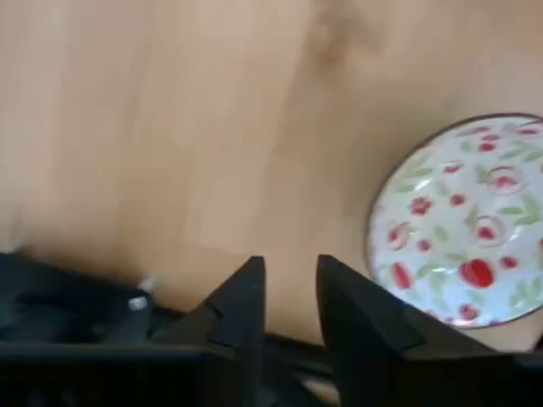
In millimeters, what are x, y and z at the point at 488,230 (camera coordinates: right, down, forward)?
(135, 17, 237)

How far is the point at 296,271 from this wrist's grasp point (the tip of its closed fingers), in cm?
15.9

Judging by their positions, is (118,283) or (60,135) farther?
(118,283)

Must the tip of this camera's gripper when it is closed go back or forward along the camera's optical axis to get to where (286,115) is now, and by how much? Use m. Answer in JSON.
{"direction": "forward", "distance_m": 0.122}

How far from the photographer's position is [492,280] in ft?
0.761

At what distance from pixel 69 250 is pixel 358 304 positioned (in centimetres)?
24.7

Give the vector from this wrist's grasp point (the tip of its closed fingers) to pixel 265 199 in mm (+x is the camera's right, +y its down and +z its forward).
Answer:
(-7, -23, 139)

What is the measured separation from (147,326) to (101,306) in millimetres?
35

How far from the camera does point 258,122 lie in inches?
9.16

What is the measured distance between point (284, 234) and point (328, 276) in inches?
6.68

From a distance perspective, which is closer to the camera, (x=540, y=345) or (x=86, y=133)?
(x=86, y=133)

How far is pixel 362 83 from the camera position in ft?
0.743

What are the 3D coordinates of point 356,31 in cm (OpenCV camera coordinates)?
(4.9, -10.0, 21.7)

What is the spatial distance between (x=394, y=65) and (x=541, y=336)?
0.223 metres

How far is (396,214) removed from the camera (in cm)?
24.7

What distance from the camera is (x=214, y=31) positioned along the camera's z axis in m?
0.216

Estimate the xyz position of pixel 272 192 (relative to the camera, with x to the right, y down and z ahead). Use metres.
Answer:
(0.000, -0.007, 0.247)

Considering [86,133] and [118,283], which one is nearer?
[86,133]

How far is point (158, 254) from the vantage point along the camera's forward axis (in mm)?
260

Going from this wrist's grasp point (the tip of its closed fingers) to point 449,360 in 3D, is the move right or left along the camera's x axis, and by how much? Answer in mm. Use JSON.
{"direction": "right", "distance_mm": 17}

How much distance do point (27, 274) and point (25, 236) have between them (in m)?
0.030

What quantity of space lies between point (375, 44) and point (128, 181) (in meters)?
0.178

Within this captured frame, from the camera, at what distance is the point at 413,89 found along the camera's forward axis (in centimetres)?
22.9

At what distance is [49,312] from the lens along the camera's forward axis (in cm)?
22.3

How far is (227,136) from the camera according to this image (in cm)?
23.5
